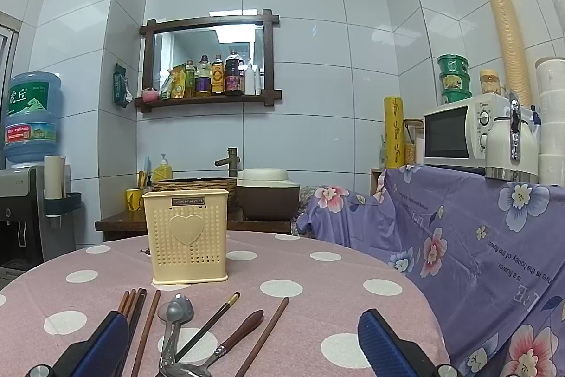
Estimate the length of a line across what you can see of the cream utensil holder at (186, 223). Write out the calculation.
True size ≈ 13.0 cm
Opposite edges: (149, 238), (226, 235)
Size in the image = √((226 - 149)² + (238 - 235)²) = 77 px
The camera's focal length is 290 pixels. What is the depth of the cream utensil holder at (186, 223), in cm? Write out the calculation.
Distance = focal length × true size / size in the image = 290 × 13.0 / 77 = 49.0 cm
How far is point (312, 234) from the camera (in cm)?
100.4
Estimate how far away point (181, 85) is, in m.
1.292
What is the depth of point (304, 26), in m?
1.256
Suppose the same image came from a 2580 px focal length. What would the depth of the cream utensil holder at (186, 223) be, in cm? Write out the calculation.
Distance = focal length × true size / size in the image = 2580 × 13.0 / 77 = 435.6 cm
